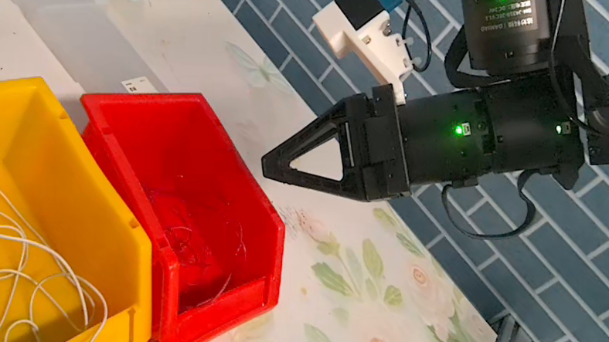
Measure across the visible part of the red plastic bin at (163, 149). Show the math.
Real span: about 17.9 cm
Edges: (154, 94), (231, 327)
Span in the image = sqrt((231 - 154)^2 + (327 - 94)^2) = 245 px
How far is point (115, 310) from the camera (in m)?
0.337
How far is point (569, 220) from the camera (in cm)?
63.6
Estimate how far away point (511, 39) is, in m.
0.300
